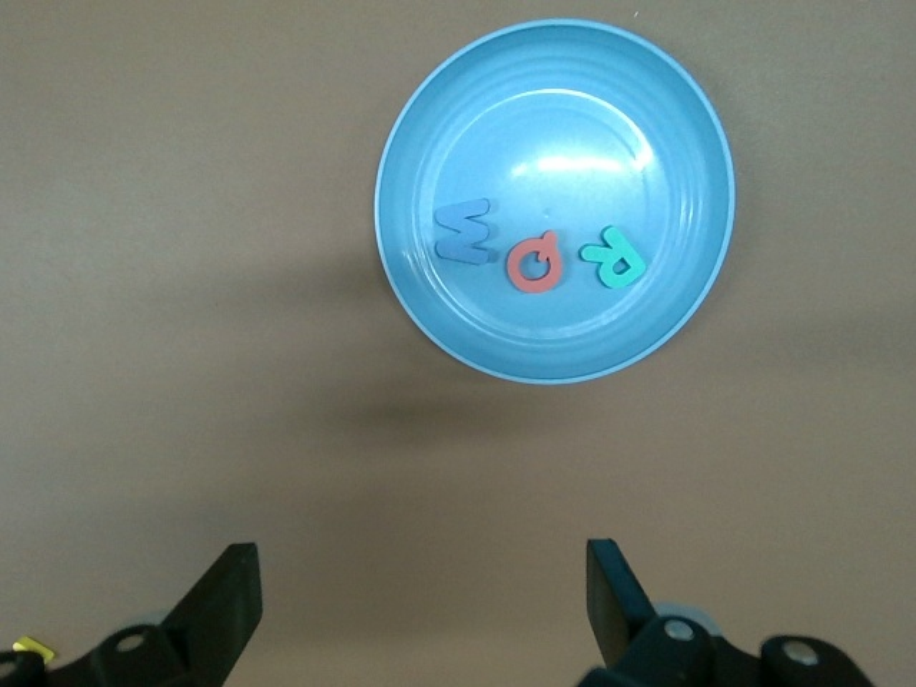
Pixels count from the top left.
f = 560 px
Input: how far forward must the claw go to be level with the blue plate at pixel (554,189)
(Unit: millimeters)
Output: About 173 millimeters.
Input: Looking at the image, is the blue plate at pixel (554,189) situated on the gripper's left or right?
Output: right
